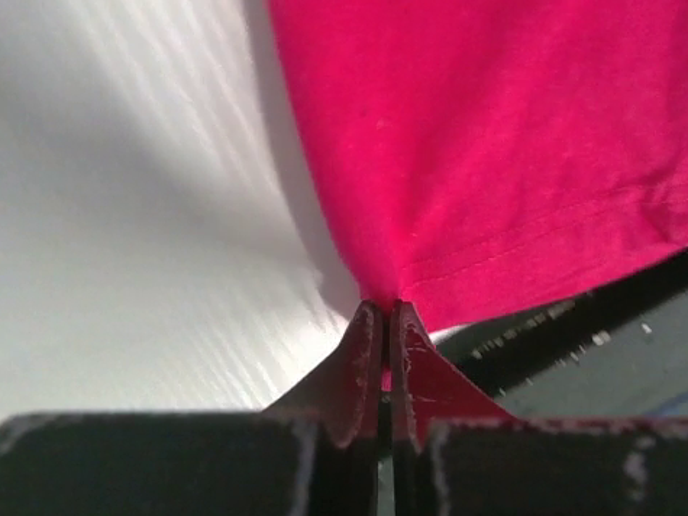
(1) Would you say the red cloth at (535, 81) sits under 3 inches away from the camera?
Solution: no
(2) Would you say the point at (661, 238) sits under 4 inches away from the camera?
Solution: no
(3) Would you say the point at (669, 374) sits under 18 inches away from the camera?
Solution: yes
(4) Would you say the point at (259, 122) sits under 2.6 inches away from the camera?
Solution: no
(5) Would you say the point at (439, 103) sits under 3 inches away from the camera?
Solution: no
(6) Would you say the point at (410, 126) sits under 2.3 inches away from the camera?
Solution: no
